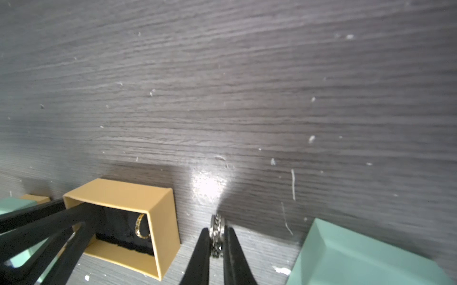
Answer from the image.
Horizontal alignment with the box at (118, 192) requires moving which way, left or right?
left

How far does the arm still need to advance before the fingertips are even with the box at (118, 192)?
about 25 millimetres

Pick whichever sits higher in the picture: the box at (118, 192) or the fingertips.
the box at (118, 192)

